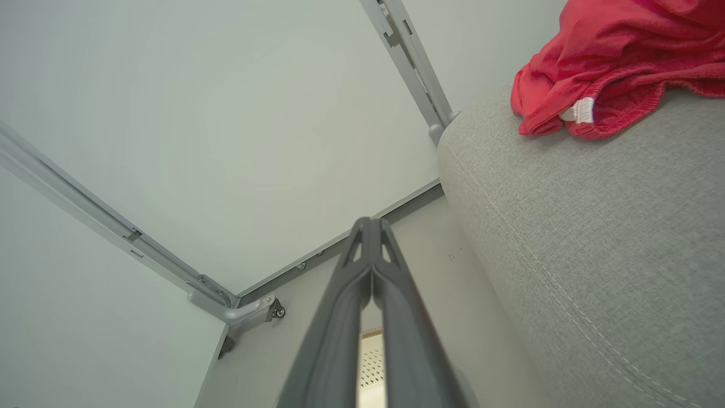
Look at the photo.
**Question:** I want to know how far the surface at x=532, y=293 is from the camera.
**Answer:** Looks like 24 centimeters.

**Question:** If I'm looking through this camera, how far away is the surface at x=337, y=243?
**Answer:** 107 centimeters, roughly.

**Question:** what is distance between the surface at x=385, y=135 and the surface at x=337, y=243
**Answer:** They're about 47 centimeters apart.

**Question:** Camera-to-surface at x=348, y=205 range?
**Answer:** Its depth is about 90 centimeters.

